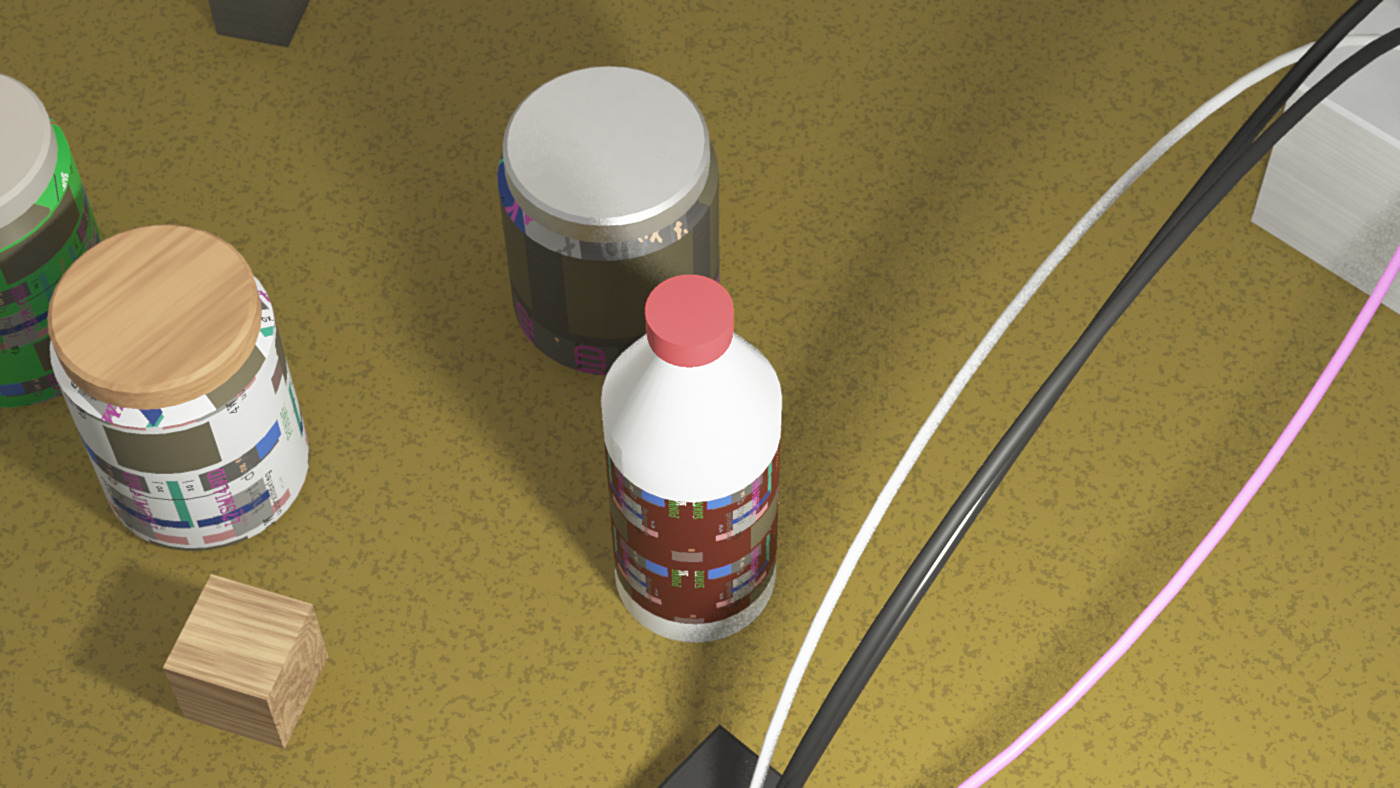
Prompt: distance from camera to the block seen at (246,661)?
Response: 34.4 inches

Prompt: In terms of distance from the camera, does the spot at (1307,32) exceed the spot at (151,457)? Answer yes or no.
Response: Yes

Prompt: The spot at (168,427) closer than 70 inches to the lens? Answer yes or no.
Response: Yes

